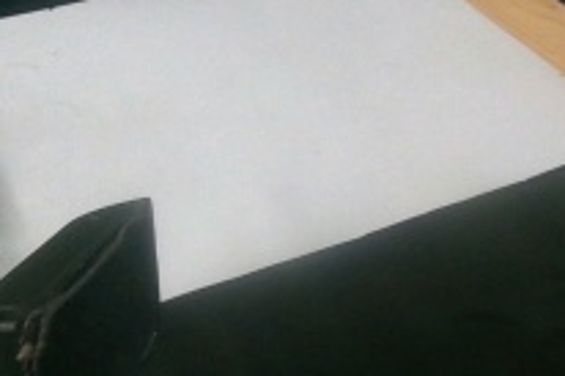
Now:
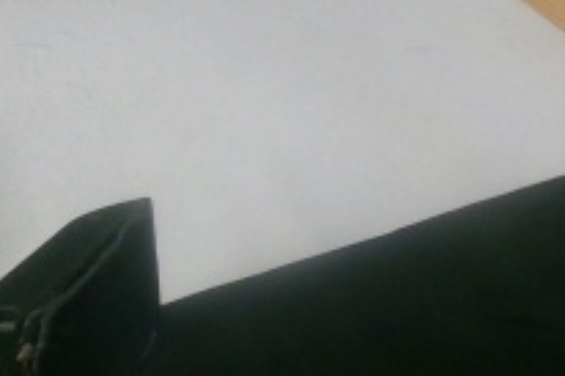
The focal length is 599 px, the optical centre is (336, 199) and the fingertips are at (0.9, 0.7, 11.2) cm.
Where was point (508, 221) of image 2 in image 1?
[477, 222]
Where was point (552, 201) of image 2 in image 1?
[515, 204]
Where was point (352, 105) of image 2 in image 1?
[329, 117]
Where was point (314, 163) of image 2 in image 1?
[295, 170]
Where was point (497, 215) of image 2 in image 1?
[467, 217]
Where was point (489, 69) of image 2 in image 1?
[456, 83]
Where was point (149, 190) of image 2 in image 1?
[145, 193]
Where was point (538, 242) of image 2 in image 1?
[501, 242]
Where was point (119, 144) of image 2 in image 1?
[108, 156]
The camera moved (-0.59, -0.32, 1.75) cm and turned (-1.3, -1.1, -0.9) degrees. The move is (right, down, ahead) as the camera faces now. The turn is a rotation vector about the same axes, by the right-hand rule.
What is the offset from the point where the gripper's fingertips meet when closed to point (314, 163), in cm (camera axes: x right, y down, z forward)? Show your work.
In image 1: (295, 170)
Lens distortion: small
Without the rotation = (295, 170) rotated by (1.3, 1.1, 0.9) degrees = (307, 156)
Disparity in x = 307 - 314 = -7 px, too small to triangulate
Depth by eye: about 26.9 cm
Right of the camera = (x - centre x) * depth / focal length = (314 - 336) * 26.9 / 599 = -1.0 cm
Down from the camera = (y - centre y) * depth / focal length = (163 - 199) * 26.9 / 599 = -1.6 cm
From the fingertips = (right, down, depth) - fingertips = (-1.0, -1.6, 26.9) - (0.9, 0.7, 11.2) = (-1.9, -2.3, 15.7) cm
Would the fingertips close on that exact spot? no
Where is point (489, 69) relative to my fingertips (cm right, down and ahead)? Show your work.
In image 1: (456, 83)
Lens distortion: small
Without the rotation = (456, 83) rotated by (1.3, 1.1, 0.9) degrees = (471, 70)
Disparity in x = 471 - 489 = -18 px
Pixels from centre = 471 - 336 = 135 px
Depth = (focal length * move right - pixels from centre * move ahead) / disparity = (599 * (-0.59) - 135 * 1.75) / (-18) = (-353.41 - 236.25) / (-18) = -589.66 / (-18) = 32.8 cm
Right of the camera = (x - centre x) * depth / focal length = (489 - 336) * 32.8 / 599 = 8.4 cm
Down from the camera = (y - centre y) * depth / focal length = (69 - 199) * 32.8 / 599 = -7.1 cm
From the fingertips = (right, down, depth) - fingertips = (8.4, -7.1, 32.8) - (0.9, 0.7, 11.2) = (7.5, -7.8, 21.6) cm
Would the fingertips close on that exact spot? no
